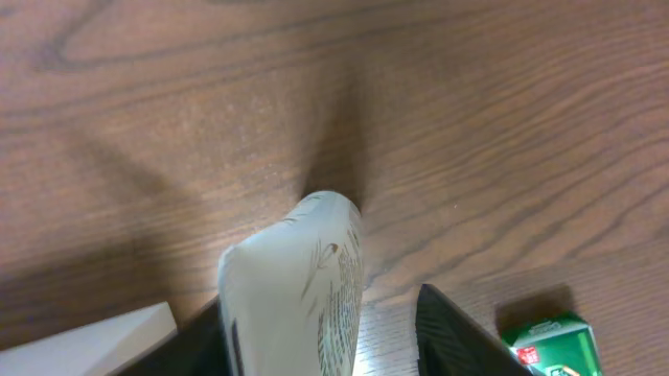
Query: Where does the green packet lie vertically with respect to the gripper's line of approach, according to the wrist camera?
Result: 12.1 cm down.
Query: Sideways, where's the green packet compared to the fingertips?
Result: 14.8 cm right.
Query: How far ahead of the fingertips, in the direction they point, is the green packet?
Result: 9.1 cm.
